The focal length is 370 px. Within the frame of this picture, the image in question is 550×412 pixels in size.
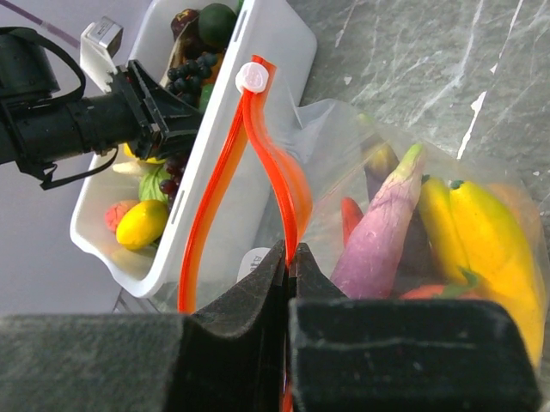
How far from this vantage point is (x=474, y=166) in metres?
0.330

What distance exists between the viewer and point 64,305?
2.293ft

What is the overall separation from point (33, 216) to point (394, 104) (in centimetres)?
58.2

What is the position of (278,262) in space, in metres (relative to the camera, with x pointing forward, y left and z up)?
(0.125, -0.001, -0.019)

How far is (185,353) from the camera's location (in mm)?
36

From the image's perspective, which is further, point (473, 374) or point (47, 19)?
point (47, 19)

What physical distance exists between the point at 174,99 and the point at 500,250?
0.382 m

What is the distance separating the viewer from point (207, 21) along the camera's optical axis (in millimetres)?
512

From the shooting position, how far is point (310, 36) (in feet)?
1.667

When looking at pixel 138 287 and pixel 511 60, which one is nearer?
pixel 511 60

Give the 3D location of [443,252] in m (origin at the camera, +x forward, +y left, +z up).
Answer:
(0.231, -0.108, -0.030)

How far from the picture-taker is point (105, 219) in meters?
0.621

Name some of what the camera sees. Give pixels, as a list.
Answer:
- zip-top bag [339,146]

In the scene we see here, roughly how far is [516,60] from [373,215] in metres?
0.243

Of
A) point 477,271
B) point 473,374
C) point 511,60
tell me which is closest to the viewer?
point 473,374

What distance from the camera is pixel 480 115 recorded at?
1.129 feet

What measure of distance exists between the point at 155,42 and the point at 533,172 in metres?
0.592

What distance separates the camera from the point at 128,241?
54.9 centimetres
